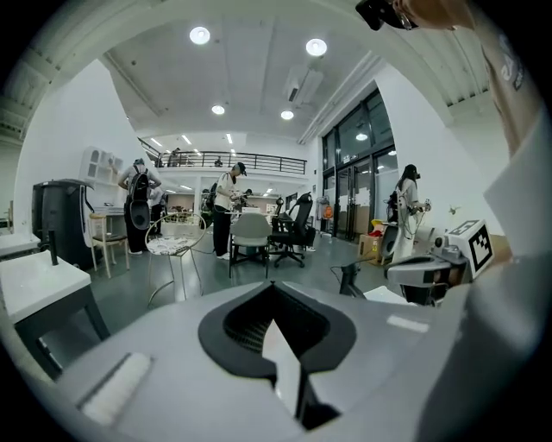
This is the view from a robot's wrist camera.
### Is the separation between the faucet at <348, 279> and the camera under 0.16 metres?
Nope

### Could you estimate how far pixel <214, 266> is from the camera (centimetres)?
166.9 centimetres

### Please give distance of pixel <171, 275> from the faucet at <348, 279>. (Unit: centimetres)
175.0 centimetres

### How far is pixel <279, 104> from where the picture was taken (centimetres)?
443.9 centimetres

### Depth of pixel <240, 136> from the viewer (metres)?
6.263 metres

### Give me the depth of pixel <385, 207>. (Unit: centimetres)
275.0 centimetres

